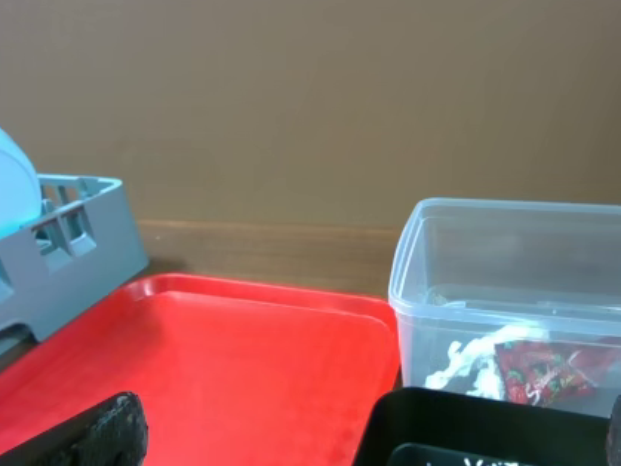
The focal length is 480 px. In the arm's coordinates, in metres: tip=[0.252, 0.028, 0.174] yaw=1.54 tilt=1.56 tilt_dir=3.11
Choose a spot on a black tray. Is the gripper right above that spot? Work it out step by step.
Black tray: at (501, 432)
Spot straight below the gripper: below the picture
Error right in the picture ≈ 0.073 m
Error up in the picture ≈ 0.150 m
Picture right, in the arm's axes = (cos(yaw), sin(yaw)) = (cos(1.54), sin(1.54)) = (0.031, 1.000)
Picture up, in the arm's axes = (-sin(yaw), cos(yaw)) = (-1.000, 0.031)
Move = error right · picture right + error up · picture up = 0.073 · (0.031, 1.000) + 0.150 · (-1.000, 0.031) = (-0.148, 0.078) m
Target = tip + move = (0.252, 0.028) + (-0.148, 0.078) = (0.104, 0.106) m
Distance to move = √((-0.148)² + 0.078²) = 0.167 m
Lined up (within 0.02 m)? 0.167 ≥ 0.02, so no
